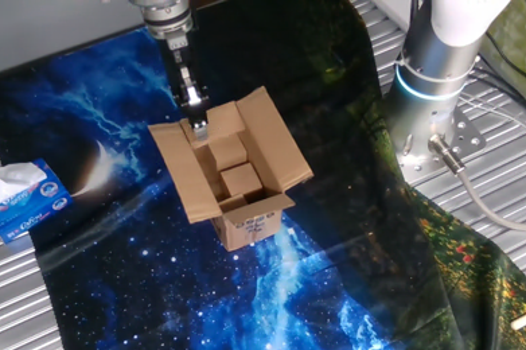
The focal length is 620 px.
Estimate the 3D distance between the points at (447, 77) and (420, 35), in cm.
8.8
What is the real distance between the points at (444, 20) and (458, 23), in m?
0.021
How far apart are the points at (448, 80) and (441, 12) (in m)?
0.150
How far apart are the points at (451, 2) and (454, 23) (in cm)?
4.4
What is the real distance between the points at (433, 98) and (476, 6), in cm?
20.4
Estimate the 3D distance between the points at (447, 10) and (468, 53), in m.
0.113
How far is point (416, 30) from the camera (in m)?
0.995
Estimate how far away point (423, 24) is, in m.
0.971
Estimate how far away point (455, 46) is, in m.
0.966
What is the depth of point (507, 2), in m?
0.895
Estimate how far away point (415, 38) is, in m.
1.003
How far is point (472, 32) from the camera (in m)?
0.943
